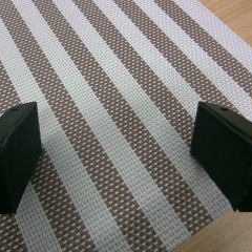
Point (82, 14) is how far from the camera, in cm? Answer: ~13.9 cm.
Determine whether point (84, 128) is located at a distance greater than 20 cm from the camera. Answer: No.
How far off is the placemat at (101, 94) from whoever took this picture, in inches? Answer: ~4.5 in.
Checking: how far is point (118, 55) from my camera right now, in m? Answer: ~0.127 m.
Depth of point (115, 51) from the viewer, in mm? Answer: ~128 mm.
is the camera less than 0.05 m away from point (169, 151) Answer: No.
